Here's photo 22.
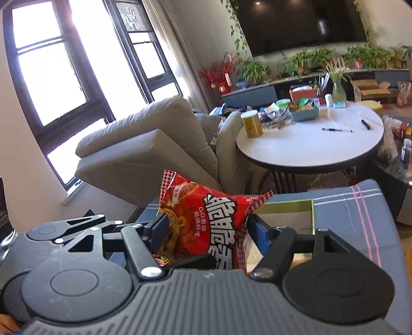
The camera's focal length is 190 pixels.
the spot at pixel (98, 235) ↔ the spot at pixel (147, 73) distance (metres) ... 2.191
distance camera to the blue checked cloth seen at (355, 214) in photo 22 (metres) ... 0.252
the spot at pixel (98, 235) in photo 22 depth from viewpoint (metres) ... 0.077
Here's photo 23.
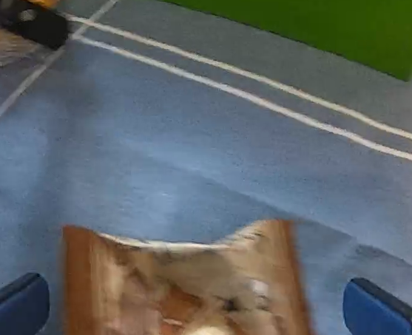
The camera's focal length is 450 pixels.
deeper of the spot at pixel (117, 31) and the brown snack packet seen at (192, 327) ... spot at pixel (117, 31)
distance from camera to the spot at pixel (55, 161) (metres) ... 0.193
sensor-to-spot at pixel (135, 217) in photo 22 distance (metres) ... 1.382
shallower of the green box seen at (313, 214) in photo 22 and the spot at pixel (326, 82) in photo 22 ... green box seen at (313, 214) in photo 22
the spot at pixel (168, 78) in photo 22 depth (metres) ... 2.131
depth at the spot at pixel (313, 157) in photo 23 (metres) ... 0.190
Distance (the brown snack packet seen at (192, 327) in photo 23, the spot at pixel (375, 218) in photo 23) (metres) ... 0.090
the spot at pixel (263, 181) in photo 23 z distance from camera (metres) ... 0.184
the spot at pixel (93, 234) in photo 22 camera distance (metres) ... 0.077
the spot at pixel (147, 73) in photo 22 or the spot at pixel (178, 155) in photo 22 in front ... spot at pixel (178, 155) in photo 22
